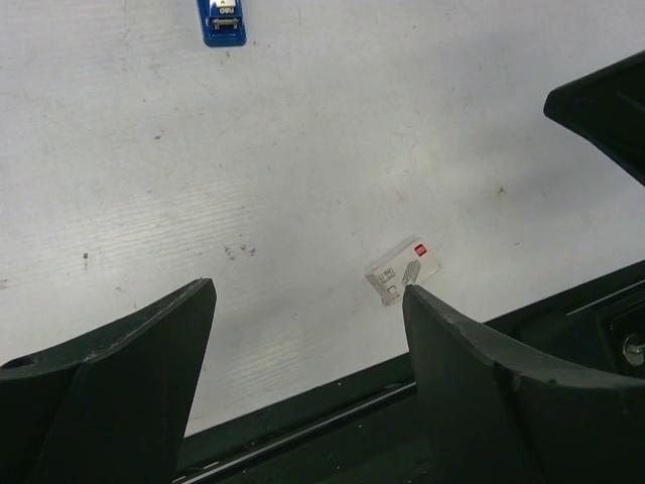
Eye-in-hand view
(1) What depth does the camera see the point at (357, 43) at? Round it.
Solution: 33 cm.
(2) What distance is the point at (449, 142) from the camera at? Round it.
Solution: 35 cm.
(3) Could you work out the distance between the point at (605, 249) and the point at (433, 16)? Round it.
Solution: 28 cm.
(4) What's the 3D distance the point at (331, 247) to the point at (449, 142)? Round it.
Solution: 14 cm.
